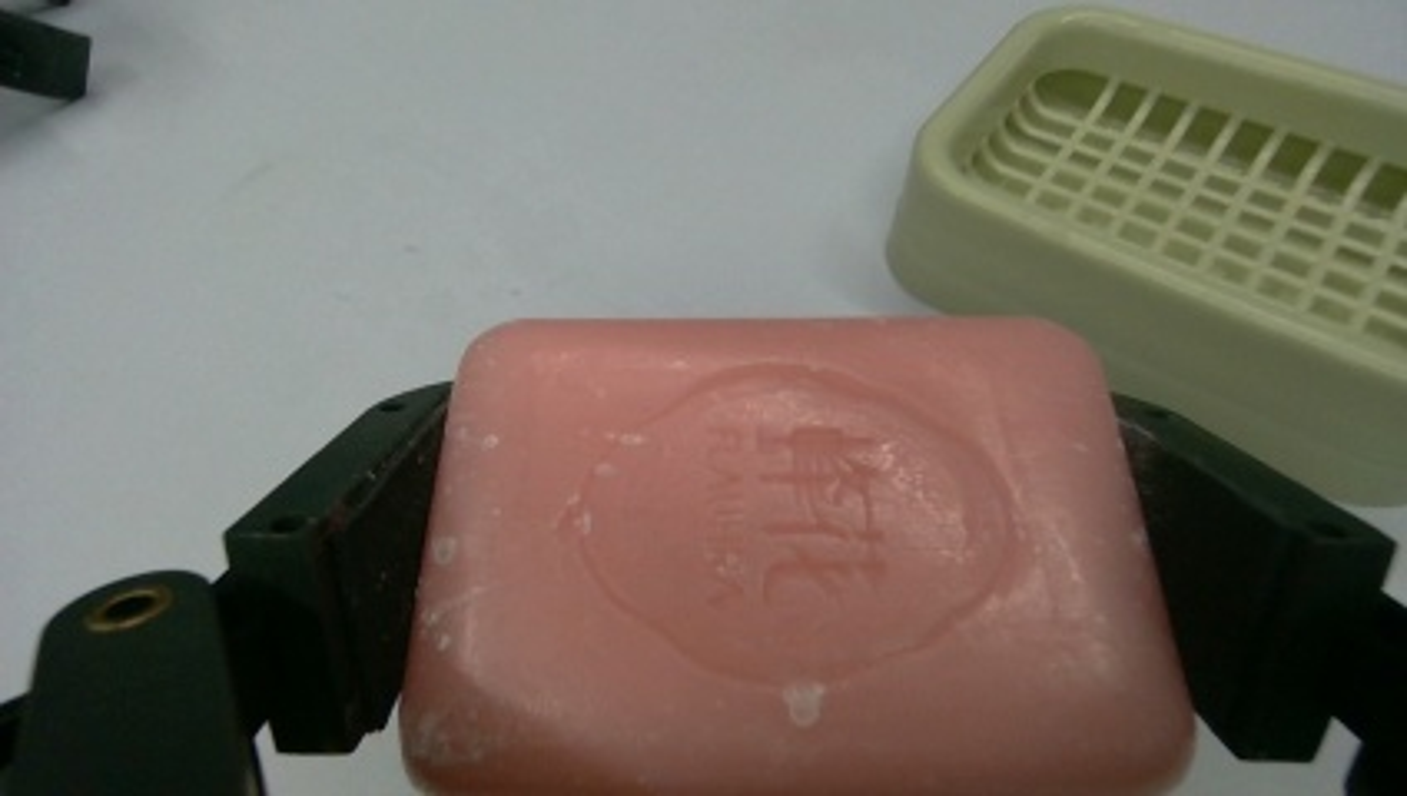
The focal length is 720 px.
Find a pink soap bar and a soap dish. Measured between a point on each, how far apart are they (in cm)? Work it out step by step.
Pink soap bar: pixel (788, 582), depth: about 6.7 cm
Soap dish: pixel (1156, 190), depth: about 17.4 cm
Offset across the image: about 12.3 cm
Depth offset = 17.4 - 6.7 = 10.7 cm
Distance = sqrt(offset across the image^2 + depth offset^2) = sqrt(12.3^2 + 10.7^2) = 16.3 cm
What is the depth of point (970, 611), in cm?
6.5
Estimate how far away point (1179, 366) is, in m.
0.143
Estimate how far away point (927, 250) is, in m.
0.166
